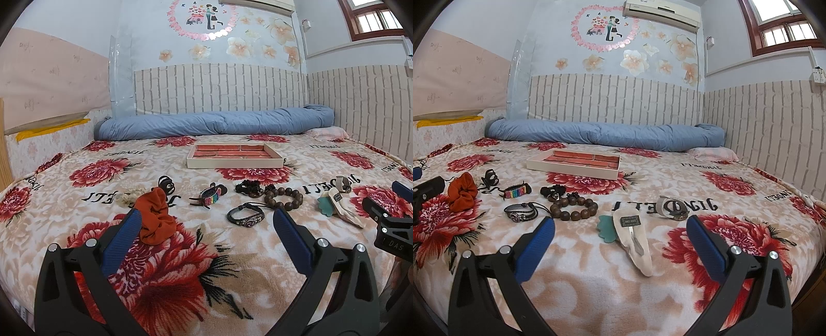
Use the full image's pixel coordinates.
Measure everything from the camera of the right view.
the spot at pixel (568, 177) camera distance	19.3 in.
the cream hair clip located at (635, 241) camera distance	8.6 in.
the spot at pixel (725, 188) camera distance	19.9 in.
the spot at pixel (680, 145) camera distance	43.2 in.
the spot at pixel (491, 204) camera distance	10.3 in.
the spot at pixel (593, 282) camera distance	5.9 in.
